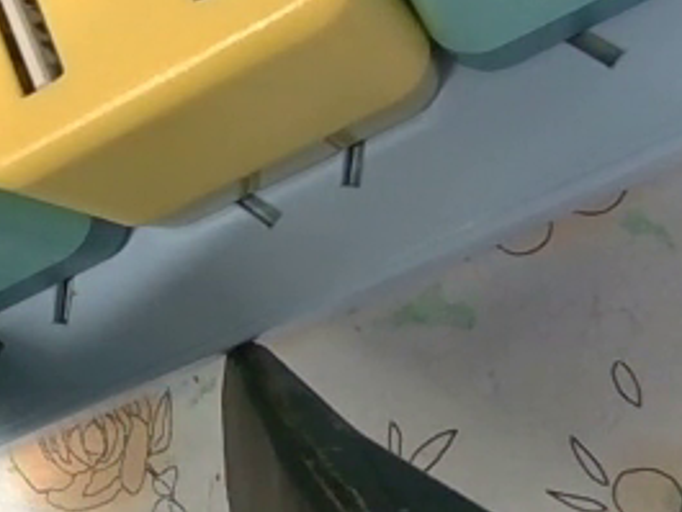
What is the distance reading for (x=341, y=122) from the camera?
114 mm

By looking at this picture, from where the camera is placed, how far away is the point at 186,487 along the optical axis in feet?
0.55

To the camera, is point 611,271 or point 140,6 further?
point 611,271

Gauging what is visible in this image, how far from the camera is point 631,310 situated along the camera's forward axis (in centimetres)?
15.4

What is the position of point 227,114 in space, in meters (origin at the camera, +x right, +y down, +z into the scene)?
(-0.010, -0.013, 0.101)

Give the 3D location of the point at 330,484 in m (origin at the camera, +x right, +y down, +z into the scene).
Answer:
(-0.001, 0.019, 0.096)

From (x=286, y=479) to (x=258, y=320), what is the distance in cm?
4.1

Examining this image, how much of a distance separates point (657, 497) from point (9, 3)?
103 mm

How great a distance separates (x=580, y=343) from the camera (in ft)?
0.51

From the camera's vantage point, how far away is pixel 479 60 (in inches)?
4.90

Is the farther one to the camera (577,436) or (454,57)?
(577,436)

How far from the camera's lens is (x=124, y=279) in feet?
0.46

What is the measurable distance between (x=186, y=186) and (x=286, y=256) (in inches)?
0.92

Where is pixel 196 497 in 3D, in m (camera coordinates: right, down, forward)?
(-0.022, 0.036, 0.166)

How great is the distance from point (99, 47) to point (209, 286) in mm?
49

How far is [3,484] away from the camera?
0.17 m

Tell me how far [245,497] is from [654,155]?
0.06 m

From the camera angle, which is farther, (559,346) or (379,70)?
(559,346)

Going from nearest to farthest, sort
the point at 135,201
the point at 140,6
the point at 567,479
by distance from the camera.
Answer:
the point at 140,6 < the point at 135,201 < the point at 567,479

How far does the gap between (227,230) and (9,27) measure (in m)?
0.05

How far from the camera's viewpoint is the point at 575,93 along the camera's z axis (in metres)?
0.13

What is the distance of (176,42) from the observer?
92mm

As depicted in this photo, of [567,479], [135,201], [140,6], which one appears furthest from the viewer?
[567,479]
